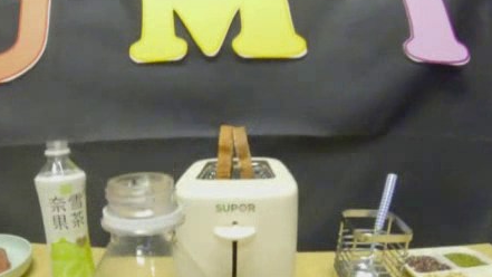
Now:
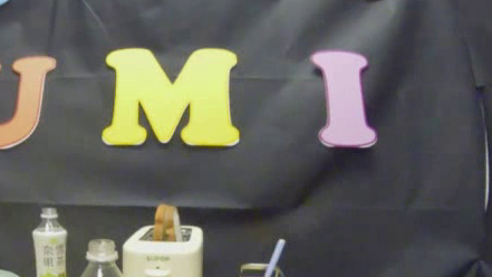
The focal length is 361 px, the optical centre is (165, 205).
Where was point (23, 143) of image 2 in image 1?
[30, 71]
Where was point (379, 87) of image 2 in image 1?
[460, 4]
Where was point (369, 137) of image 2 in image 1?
[462, 55]
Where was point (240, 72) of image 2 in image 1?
out of view
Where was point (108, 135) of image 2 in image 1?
[138, 52]
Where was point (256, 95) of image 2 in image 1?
[320, 0]
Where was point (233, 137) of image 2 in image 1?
[299, 48]
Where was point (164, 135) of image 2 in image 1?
[210, 47]
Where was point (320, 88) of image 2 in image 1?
out of view
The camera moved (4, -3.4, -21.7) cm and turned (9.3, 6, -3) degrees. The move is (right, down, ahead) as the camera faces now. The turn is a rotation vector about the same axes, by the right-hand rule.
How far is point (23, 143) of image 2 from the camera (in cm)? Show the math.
In image 1: (30, 71)
Lens distortion: too large to triangulate
Depth ≈ 89.3 cm
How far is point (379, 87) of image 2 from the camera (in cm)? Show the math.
In image 1: (460, 4)
Lens distortion: too large to triangulate
Depth ≈ 79.9 cm
